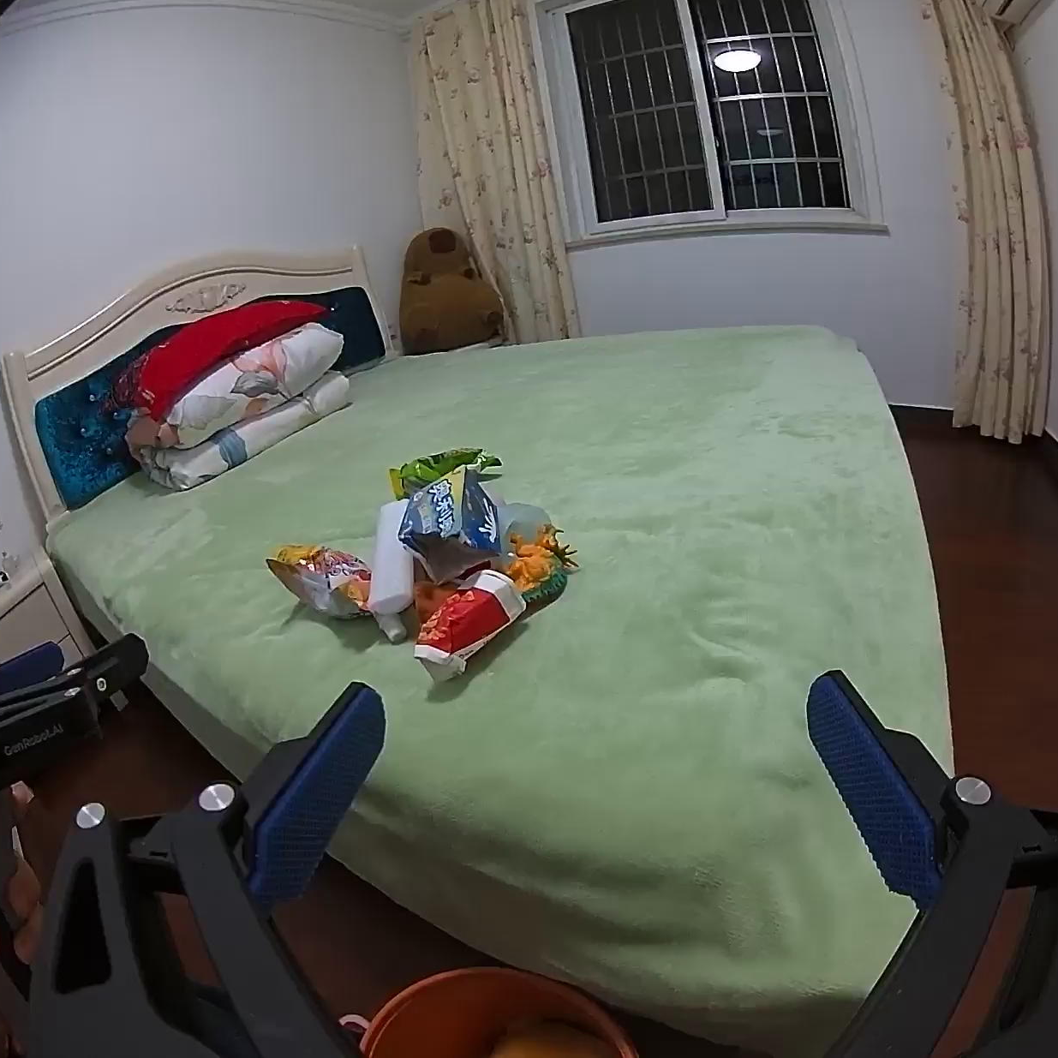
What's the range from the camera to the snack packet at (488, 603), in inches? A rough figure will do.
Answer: Its depth is about 13 in.
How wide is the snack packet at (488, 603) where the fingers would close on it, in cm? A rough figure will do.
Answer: My estimate is 4 cm.
